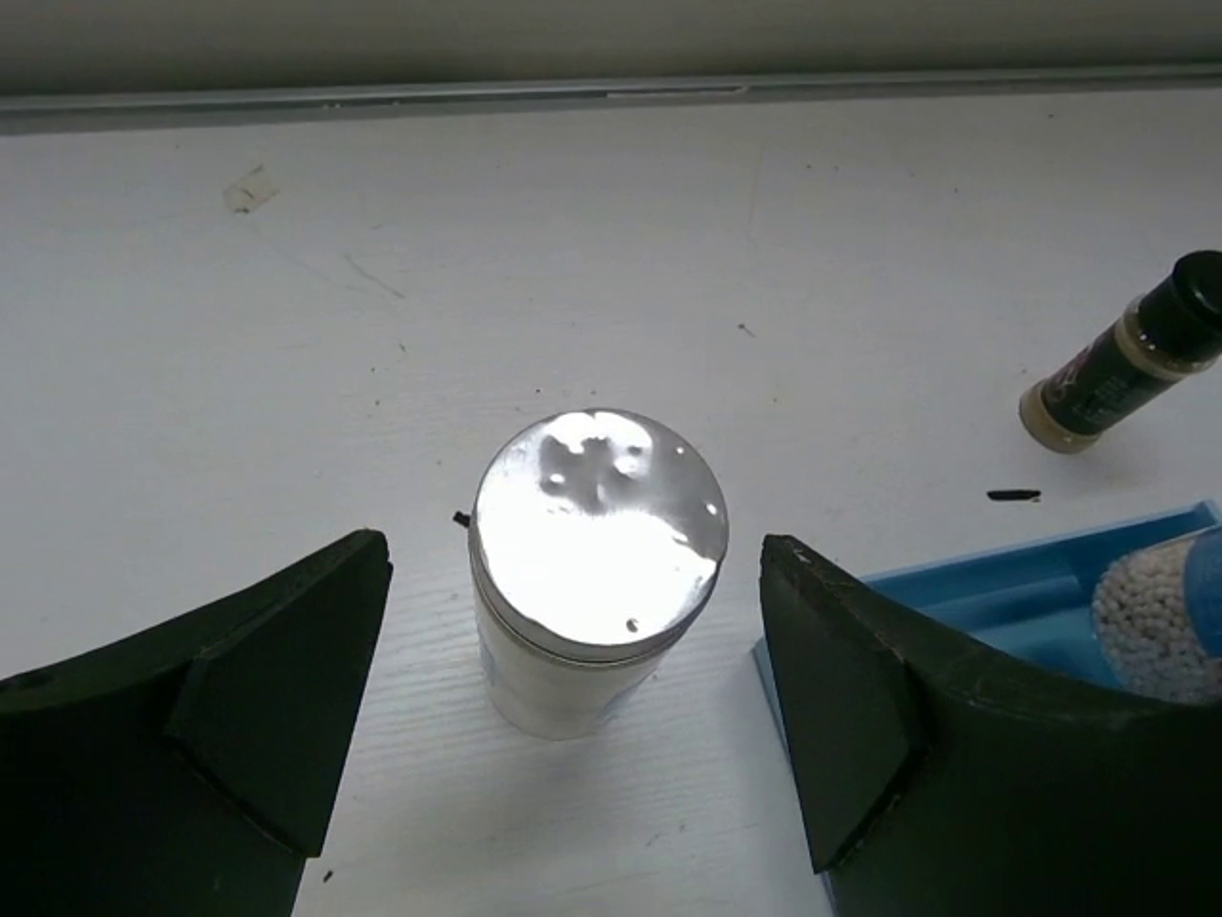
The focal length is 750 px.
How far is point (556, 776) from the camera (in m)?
0.279
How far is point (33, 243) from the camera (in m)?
0.357
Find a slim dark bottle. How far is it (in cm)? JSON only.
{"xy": [1165, 339], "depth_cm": 30.3}
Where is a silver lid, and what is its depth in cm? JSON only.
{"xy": [600, 526], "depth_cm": 16.4}
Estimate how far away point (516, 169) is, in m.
0.416
